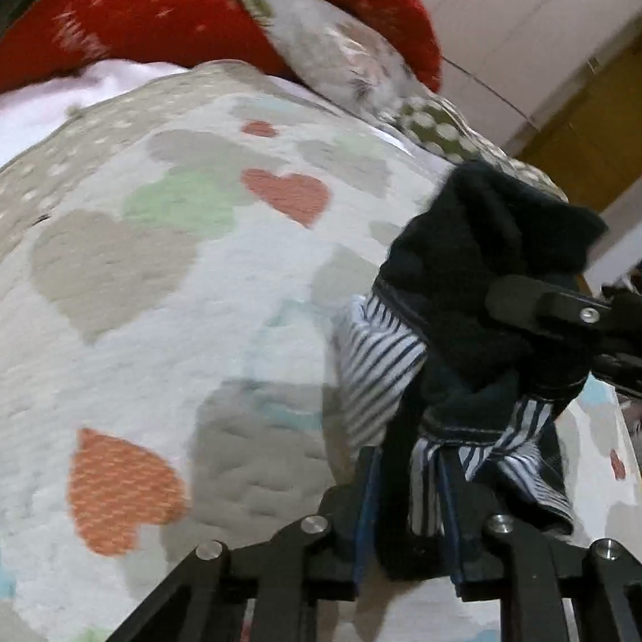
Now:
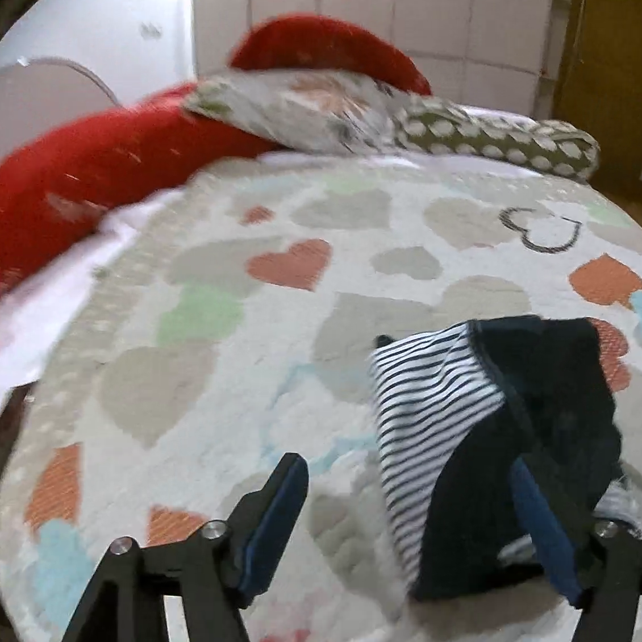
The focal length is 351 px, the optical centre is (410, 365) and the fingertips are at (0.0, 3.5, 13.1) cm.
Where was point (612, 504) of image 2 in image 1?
[543, 500]
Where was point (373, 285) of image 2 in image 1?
[368, 249]
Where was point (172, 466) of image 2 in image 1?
[122, 377]
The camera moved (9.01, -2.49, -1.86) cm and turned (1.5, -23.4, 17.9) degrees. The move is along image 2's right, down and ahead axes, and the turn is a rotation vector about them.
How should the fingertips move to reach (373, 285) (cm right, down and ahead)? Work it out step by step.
In image 1: (368, 249)
Lens distortion: small
With the camera's turn undone = (368, 249) rotated by (-1.5, 23.4, -17.9) degrees = (478, 253)
Disparity in x = 478 - 373 = 105 px
Pixels from centre = 478 - 410 = 68 px
Depth = (focal length · move right - pixels from centre · move ahead) / disparity = (351 · 9.01 - 68 · (-1.86)) / 105 = (3162.51 - (-126.48)) / 105 = 3288.99 / 105 = 31.3 cm
Right of the camera ≈ -3.3 cm
Down from the camera ≈ -7.3 cm
From the fingertips = (right, down, depth) - fingertips = (-3.3, -7.3, 31.3) - (0.0, 3.5, 13.1) = (-3.3, -10.8, 18.2) cm
If I closed now, would that point be between the fingertips? no
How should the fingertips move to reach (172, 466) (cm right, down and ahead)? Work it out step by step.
In image 1: (122, 377)
Lens distortion: noticeable, but triangulation still works here
With the camera's turn undone = (122, 377) rotated by (-1.5, 23.4, -17.9) degrees = (322, 435)
Disparity in x = 322 - 172 = 150 px
Pixels from centre = 322 - 410 = -88 px
Depth = (focal length · move right - pixels from centre · move ahead) / disparity = (351 · 9.01 - (-88) · (-1.86)) / 150 = (3162.51 - 163.68) / 150 = 2998.83 / 150 = 20.0 cm
Right of the camera ≈ -16.9 cm
Down from the camera ≈ 7.2 cm
From the fingertips = (right, down, depth) - fingertips = (-16.9, 7.2, 20.0) - (0.0, 3.5, 13.1) = (-16.9, 3.7, 6.9) cm
If I closed now, would that point be between the fingertips? no
